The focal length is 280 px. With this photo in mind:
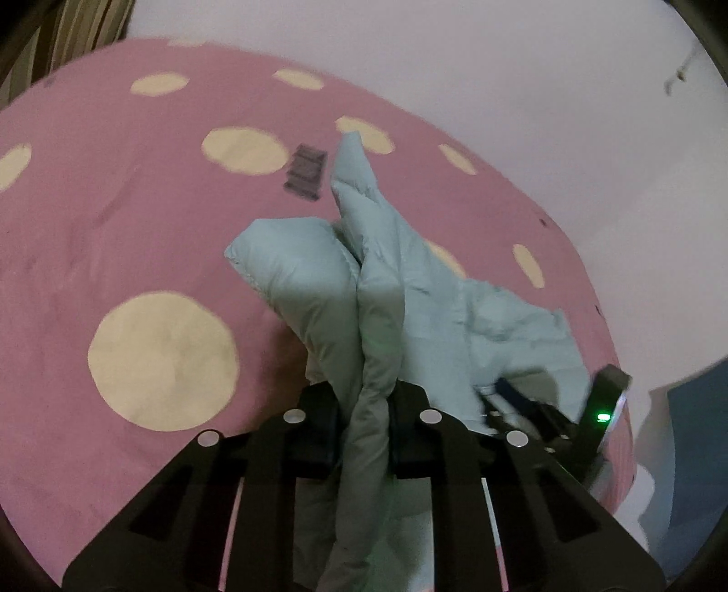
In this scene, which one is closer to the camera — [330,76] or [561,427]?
[561,427]

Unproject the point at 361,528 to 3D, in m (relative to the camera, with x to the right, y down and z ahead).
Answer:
(-0.001, 0.074, 0.067)

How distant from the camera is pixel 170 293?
15.7 centimetres

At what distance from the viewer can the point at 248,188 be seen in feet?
0.783

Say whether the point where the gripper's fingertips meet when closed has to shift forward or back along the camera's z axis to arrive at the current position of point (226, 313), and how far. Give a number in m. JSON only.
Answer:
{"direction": "forward", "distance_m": 0.043}

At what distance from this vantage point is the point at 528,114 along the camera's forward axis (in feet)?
1.886

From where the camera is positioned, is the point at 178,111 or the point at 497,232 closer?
the point at 178,111

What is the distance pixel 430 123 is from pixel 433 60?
18.8 centimetres

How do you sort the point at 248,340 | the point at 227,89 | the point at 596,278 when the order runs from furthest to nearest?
the point at 596,278 > the point at 227,89 > the point at 248,340

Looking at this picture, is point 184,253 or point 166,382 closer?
point 166,382

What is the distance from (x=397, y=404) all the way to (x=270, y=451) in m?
0.043

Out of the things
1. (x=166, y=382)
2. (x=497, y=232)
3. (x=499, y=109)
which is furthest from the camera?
(x=499, y=109)

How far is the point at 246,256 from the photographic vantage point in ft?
0.359

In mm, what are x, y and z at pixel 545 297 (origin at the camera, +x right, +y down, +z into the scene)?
(345, 2, 461)

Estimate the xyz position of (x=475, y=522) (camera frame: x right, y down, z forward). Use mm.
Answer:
(22, 44, 38)

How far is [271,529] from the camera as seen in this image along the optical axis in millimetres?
38

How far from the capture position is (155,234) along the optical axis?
170 millimetres

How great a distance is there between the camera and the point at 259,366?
0.549ft

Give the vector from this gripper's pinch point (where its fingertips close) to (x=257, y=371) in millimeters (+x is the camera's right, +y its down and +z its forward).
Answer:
(-68, 13, 34)

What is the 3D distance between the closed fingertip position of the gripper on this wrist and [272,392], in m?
0.071

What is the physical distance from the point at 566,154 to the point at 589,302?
1.578ft

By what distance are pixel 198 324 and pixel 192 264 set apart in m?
0.048

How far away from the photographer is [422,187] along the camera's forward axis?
41.2 centimetres

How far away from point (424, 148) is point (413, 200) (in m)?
0.221

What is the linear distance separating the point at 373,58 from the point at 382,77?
0.193 ft

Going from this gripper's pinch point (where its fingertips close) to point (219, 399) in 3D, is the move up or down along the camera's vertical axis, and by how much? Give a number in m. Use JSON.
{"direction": "down", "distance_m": 0.027}

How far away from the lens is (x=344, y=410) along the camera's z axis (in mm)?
92
